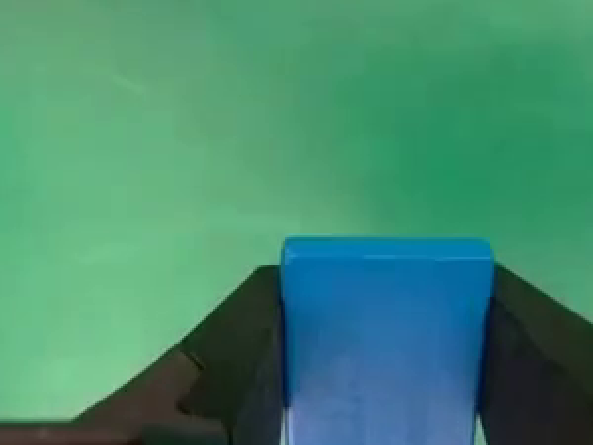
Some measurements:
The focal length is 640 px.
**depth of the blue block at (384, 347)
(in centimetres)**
9.4 cm

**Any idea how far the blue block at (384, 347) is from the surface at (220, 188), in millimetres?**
70 mm

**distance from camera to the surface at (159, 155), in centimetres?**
15.4 cm

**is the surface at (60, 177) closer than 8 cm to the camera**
nope

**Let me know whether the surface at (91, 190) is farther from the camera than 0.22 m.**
nope

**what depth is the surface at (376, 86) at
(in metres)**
0.132 m

